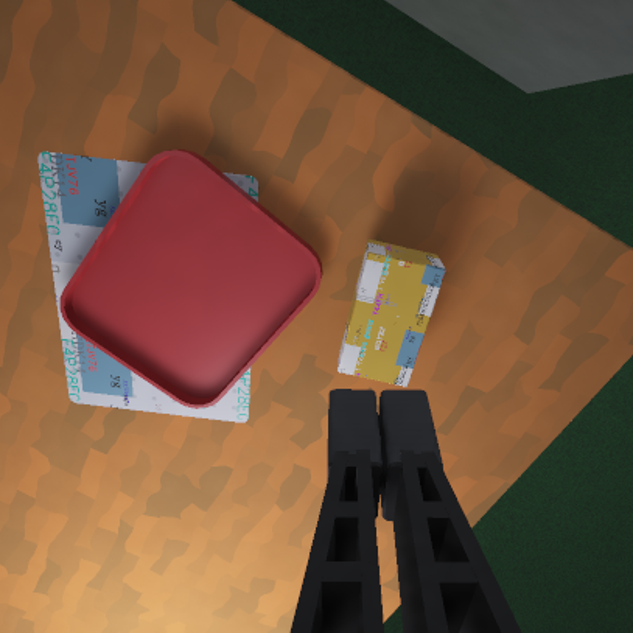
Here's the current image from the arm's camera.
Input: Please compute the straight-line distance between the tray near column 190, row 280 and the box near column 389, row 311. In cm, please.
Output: Approx. 19.8 centimeters
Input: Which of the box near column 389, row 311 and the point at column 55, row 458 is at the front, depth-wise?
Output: The box near column 389, row 311
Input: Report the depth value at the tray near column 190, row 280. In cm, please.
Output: Approx. 43.4 centimeters
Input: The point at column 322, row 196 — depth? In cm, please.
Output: Approx. 39.1 centimeters
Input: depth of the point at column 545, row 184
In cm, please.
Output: Approx. 121.5 centimeters
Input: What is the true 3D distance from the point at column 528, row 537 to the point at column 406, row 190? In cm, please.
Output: Approx. 188.6 centimeters
